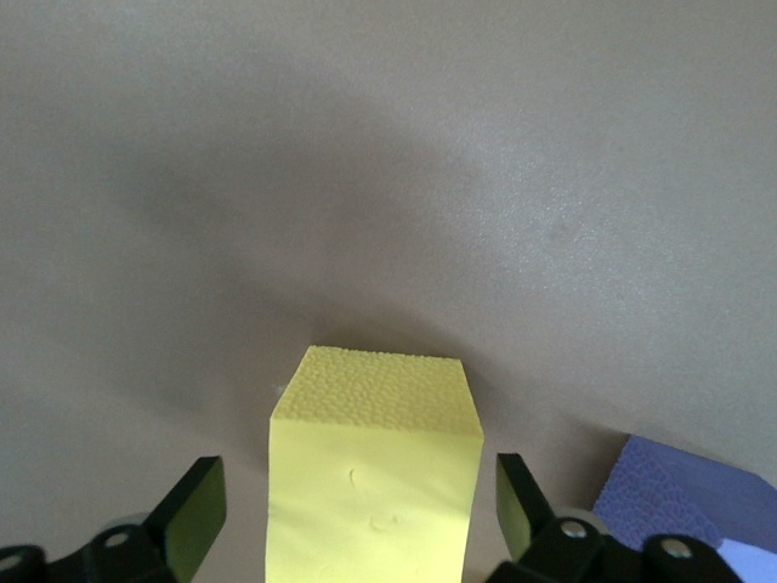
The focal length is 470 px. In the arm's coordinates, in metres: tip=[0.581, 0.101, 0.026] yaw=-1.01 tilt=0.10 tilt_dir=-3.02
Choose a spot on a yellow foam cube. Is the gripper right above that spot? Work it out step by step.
Yellow foam cube: pixel (373, 475)
Where the gripper would land: (360, 464)
Gap right in the picture: about 0.007 m
Gap up in the picture: about 0.015 m (measured in the arm's xy plane; from this camera angle, the point appears below the landing spot)
Picture right, in the arm's axes = (cos(yaw), sin(yaw)) = (cos(-1.01), sin(-1.01)) = (0.532, -0.847)
Picture up, in the arm's axes = (-sin(yaw), cos(yaw)) = (0.847, 0.532)
Move = gap right * picture right + gap up * picture up = 0.007 * (0.532, -0.847) + 0.015 * (0.847, 0.532) = (0.016, 0.002) m
Goal = tip + move = (0.581, 0.101) + (0.016, 0.002) = (0.597, 0.103) m
Length of the move = sqrt(0.016^2 + 0.002^2) = 0.016 m
Lined up (within 0.02 m)? 0.016 < 0.02, so yes
